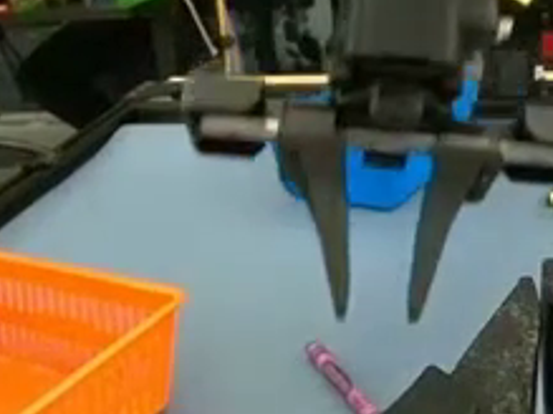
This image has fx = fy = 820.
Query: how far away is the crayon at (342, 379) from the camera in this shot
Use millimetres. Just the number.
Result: 392
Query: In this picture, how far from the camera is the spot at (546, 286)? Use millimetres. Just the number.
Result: 92
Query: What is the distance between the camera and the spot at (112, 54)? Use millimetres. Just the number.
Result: 2333
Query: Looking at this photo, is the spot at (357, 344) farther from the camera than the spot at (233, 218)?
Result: no
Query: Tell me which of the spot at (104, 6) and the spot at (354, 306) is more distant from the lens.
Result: spot at (104, 6)
